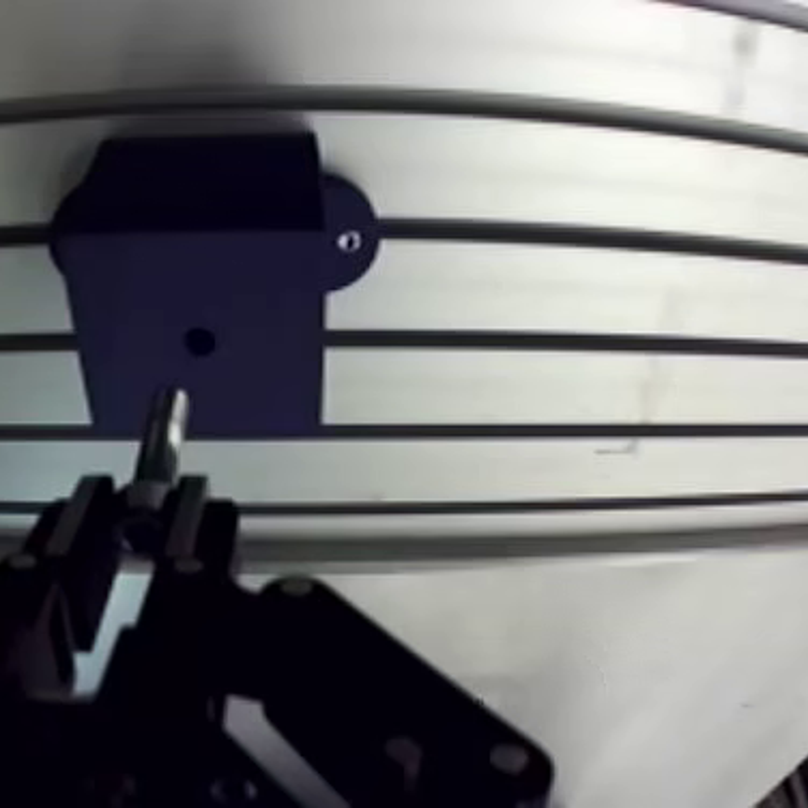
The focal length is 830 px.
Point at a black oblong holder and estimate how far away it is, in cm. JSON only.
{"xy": [207, 231], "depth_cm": 21.7}
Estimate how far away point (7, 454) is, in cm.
36.7
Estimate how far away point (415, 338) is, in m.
0.332
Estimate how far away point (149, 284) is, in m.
0.227
